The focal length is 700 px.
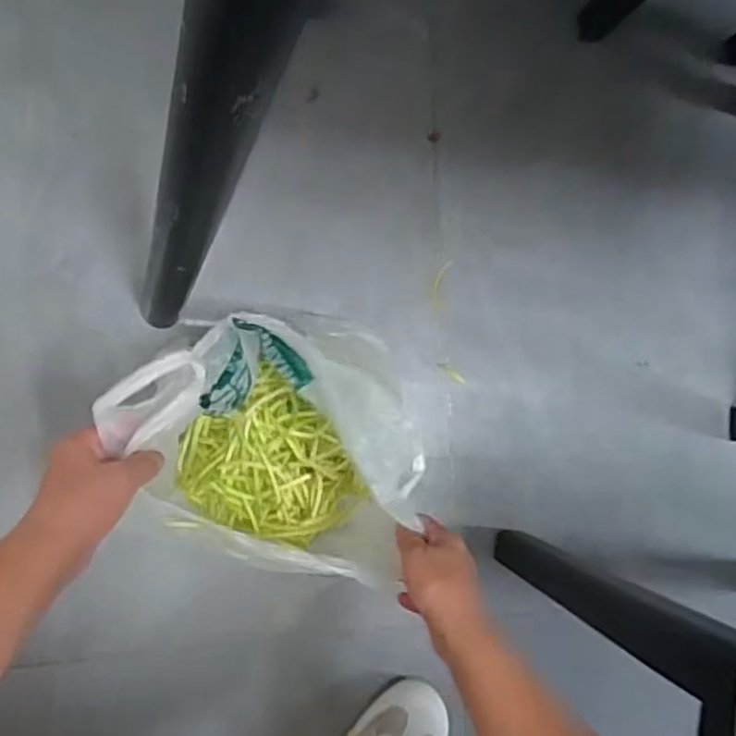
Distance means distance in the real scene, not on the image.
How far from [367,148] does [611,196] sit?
11.98 inches

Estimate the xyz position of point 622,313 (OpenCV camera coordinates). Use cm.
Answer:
(30.3, -6.4, 83.6)

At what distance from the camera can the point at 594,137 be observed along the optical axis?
86.1cm

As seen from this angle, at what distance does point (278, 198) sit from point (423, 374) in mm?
257

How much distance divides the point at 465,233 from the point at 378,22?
254mm

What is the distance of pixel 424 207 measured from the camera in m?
0.813

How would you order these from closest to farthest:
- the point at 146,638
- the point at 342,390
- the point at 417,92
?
the point at 342,390 < the point at 146,638 < the point at 417,92

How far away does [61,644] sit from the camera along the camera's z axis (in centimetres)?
71.1

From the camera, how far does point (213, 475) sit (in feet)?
2.144

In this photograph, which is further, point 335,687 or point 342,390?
point 335,687

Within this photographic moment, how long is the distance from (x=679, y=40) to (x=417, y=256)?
0.459 m

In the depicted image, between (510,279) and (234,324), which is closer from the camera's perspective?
(234,324)

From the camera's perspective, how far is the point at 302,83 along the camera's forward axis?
0.787 meters

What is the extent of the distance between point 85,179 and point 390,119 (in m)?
0.342

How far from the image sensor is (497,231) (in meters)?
0.822

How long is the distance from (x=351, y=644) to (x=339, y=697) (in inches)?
2.43

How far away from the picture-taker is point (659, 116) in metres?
0.882

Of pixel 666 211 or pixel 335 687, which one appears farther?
pixel 666 211

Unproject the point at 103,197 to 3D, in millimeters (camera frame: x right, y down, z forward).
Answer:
(-278, -179, 737)

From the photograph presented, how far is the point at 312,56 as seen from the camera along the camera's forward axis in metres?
0.782

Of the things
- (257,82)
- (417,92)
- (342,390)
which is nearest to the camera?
(257,82)

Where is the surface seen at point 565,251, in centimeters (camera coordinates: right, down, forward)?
(23.4, -13.7, 83.2)

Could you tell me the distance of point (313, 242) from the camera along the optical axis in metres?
0.792
